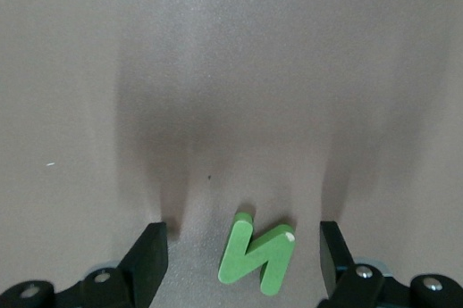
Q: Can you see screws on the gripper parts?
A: Yes, there are screws on both sides of the gripper.
Q: the move, not forward, that aims the claw at the green letter seen at 258,253, in cm?
A: 0.8 centimetres to the right, 0.6 centimetres down.
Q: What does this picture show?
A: A small green letter-shaped piece lies on a plain grey surface between two black gripper fingers.
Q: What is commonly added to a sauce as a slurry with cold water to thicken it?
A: Cornstarch
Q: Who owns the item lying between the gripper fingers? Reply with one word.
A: Unknown
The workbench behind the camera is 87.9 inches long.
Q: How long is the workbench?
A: The workbench is 87.9 inches long.
